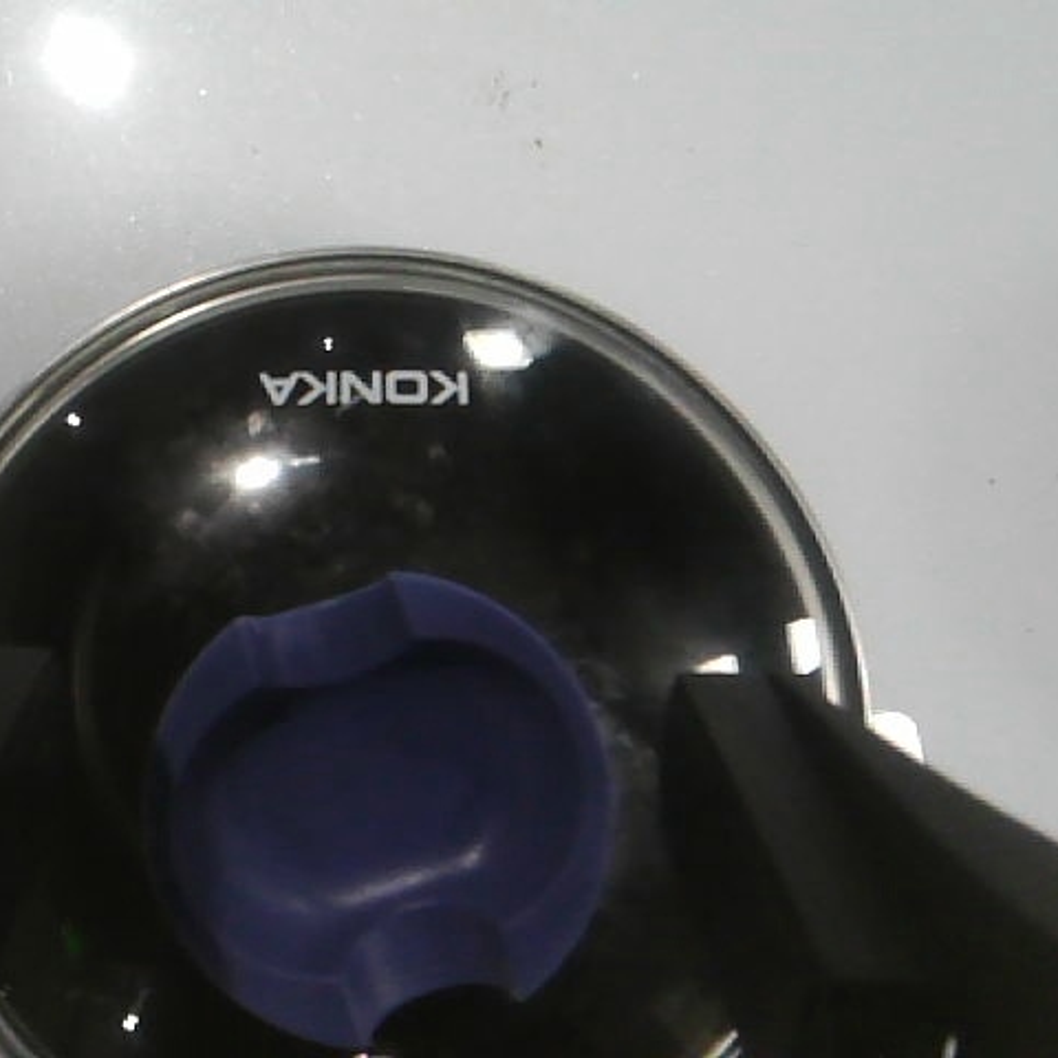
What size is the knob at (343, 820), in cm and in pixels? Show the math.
Physical size ≈ 6.0 cm
Edges: (161, 880), (606, 736)
Size in pixels = √((606 - 161)² + (880 - 736)²) = 468 px
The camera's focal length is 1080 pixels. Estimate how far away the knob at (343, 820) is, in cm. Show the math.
Depth = focal length × physical size / size in pixels = 1080 × 6.0 / 468 = 13.8 cm
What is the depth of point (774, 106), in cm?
28.8
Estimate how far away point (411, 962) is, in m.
0.14
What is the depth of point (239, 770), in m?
0.14
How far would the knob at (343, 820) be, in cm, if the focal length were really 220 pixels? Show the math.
Depth = focal length × physical size / size in pixels = 220 × 6.0 / 468 = 2.8 cm
